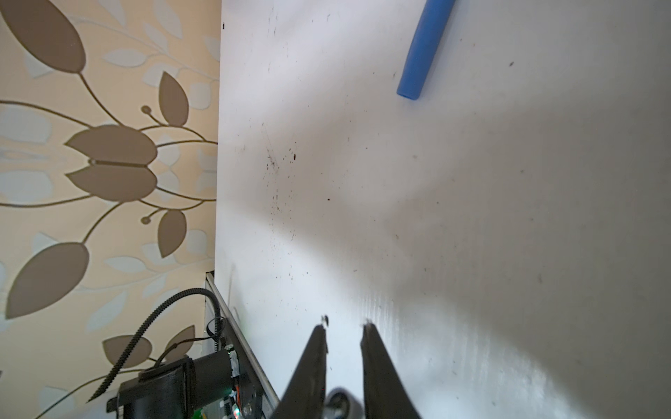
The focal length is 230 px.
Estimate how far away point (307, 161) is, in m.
0.237
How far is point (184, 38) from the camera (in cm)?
55.1
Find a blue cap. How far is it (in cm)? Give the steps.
Location: (421, 54)
Endpoints: (411, 42), (436, 51)
Apparent span = sqrt((436 - 411)^2 + (51 - 42)^2) = 27 px
Real span ≈ 1.5 cm
Depth = focal length * real span / apparent span = 230 * 1.5 / 27 = 12.8 cm
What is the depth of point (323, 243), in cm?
21.5
